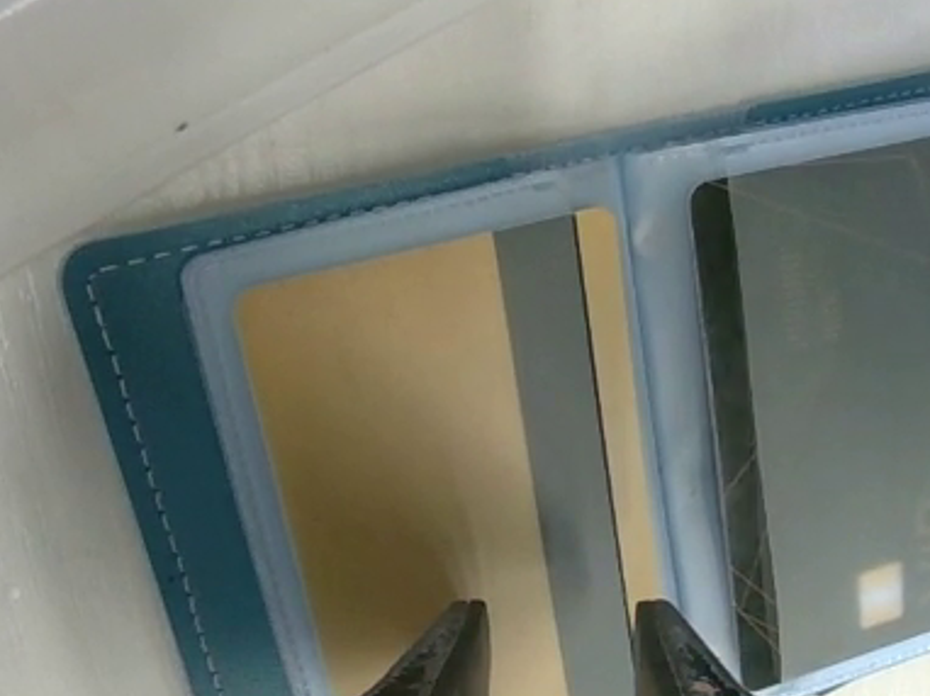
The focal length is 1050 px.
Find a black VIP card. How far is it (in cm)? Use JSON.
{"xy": [853, 244], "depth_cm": 16.3}
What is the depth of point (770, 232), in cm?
15.6
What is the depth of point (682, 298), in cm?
15.4
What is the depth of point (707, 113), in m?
0.16
